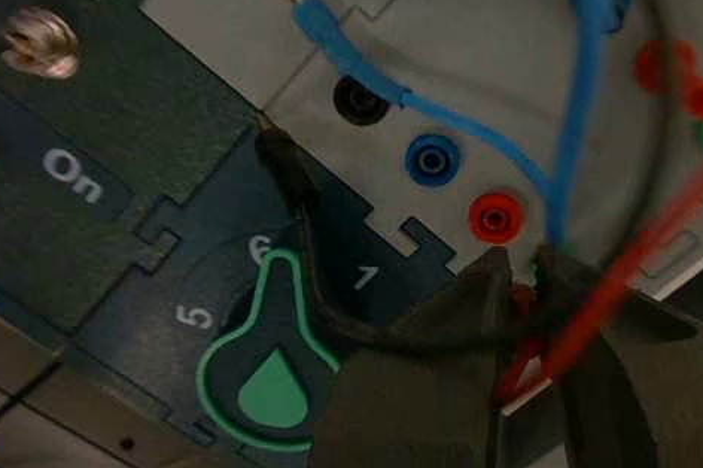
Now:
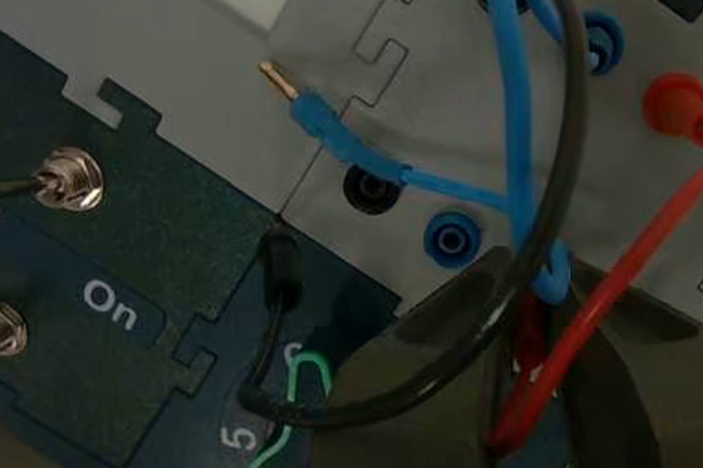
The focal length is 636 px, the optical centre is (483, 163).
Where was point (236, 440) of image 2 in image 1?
[191, 318]
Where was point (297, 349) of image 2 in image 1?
[264, 243]
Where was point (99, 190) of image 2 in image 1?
[70, 58]
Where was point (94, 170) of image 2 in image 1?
[68, 38]
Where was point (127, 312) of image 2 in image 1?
[90, 185]
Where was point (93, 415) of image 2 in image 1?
[44, 279]
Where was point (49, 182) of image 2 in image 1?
[18, 43]
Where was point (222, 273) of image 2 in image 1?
[196, 160]
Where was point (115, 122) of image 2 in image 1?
out of view
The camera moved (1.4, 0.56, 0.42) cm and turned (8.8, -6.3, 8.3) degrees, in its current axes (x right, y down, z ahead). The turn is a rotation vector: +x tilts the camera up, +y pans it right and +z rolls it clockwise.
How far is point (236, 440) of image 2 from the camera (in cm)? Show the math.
In image 1: (191, 318)
Lens distortion: small
Corrected for the turn = (191, 318) rotated by (-8.8, 6.3, -8.3) degrees = (291, 454)
Disparity in x = 291 - 236 = 55 px
Pixels from centre = 291 - 483 = -192 px
Depth = (focal length * move right - pixels from centre * move ahead) / disparity = (636 * 1.4 - (-192) * 0.42) / 55 = (890.4 - (-80.64)) / 55 = 971.04 / 55 = 17.7 cm
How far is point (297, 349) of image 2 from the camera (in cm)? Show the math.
In image 1: (264, 243)
Lens distortion: small
Corrected for the turn = (264, 243) rotated by (-8.8, 6.3, -8.3) degrees = (354, 367)
Disparity in x = 354 - 297 = 57 px
Pixels from centre = 354 - 483 = -129 px
Depth = (focal length * move right - pixels from centre * move ahead) / disparity = (636 * 1.4 - (-129) * 0.42) / 57 = (890.4 - (-54.18)) / 57 = 944.58 / 57 = 16.6 cm
